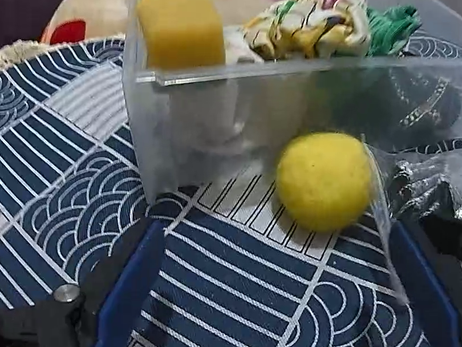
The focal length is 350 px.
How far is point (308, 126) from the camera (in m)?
0.18
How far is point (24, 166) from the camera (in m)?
0.17
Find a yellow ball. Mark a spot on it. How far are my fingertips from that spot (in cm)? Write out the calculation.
Where the fingertips would meet: pixel (277, 223), depth ≈ 13.1 cm
Yellow ball: pixel (324, 181), depth ≈ 15.5 cm
Forward = object depth - fingertip depth = 15.5 - 13.1 = 2.4 cm
Right of the fingertips ≈ 2.1 cm
Down from the fingertips ≈ -1.3 cm
Distance = sqrt(forward^2 + right^2 + down^2) = sqrt(2.4^2 + 2.1^2 + (-1.3)^2) = 3.4 cm
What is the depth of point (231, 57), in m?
0.17
